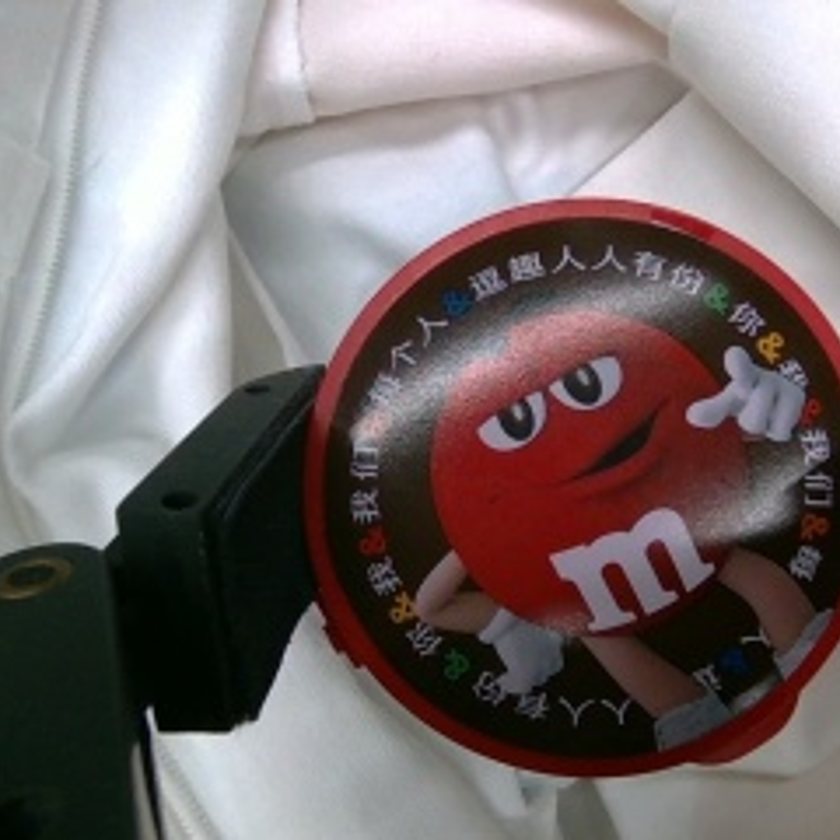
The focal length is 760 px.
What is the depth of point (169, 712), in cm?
7.3
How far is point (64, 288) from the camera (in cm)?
15.5
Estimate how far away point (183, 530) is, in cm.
6.8
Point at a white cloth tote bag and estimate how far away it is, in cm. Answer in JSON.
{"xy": [141, 176], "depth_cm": 15.9}
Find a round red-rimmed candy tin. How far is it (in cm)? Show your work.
Position in the image: (596, 498)
Opposite edges: (576, 200), (610, 776)
Span in the image = √((610 - 576)² + (776 - 200)²) = 577 px
Real span ≈ 6.4 cm
Depth = focal length × real span / span in the image = 760 × 6.4 / 577 = 8.4 cm
